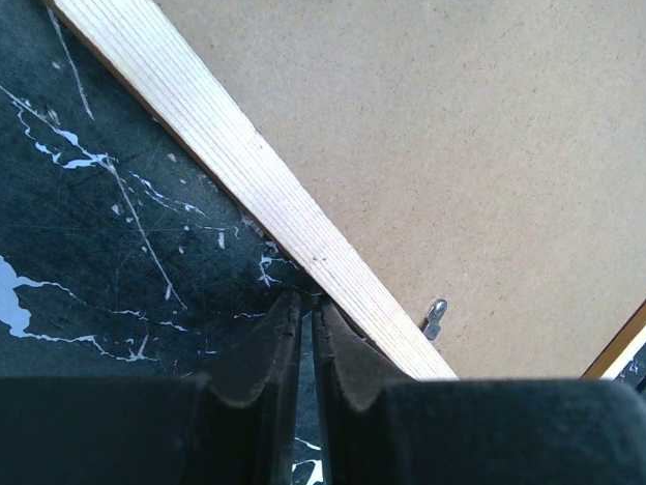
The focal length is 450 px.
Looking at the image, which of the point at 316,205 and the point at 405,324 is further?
the point at 405,324

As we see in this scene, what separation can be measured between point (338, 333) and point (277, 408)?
0.088ft

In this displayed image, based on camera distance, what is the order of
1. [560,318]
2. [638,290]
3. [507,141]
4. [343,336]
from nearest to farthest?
[343,336]
[507,141]
[560,318]
[638,290]

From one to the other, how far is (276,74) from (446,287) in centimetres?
10.1

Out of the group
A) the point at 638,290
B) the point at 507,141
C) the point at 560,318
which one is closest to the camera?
the point at 507,141

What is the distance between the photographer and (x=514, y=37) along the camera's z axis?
0.476 feet

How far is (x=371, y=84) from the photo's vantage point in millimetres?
126

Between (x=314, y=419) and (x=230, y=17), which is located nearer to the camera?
(x=230, y=17)

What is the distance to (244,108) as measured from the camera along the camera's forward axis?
0.365 feet

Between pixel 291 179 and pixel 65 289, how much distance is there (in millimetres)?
66

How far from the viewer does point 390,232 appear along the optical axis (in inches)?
5.81

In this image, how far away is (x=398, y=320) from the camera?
15.9 centimetres

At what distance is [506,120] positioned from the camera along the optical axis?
156 millimetres

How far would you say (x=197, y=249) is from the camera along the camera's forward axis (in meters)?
0.128

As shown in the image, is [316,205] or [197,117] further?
[316,205]

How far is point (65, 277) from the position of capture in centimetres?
11.3

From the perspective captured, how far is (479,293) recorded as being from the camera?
0.181m

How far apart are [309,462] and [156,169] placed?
13.3cm

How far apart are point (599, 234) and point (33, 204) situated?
22.3cm

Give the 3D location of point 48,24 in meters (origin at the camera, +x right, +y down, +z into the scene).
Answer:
(-0.059, -0.047, 0.094)

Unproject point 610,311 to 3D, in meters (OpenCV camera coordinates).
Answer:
(0.151, 0.036, 0.237)

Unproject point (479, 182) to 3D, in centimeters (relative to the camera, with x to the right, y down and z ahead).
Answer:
(5.5, -2.1, 16.0)

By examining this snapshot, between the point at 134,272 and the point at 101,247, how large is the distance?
0.011 metres
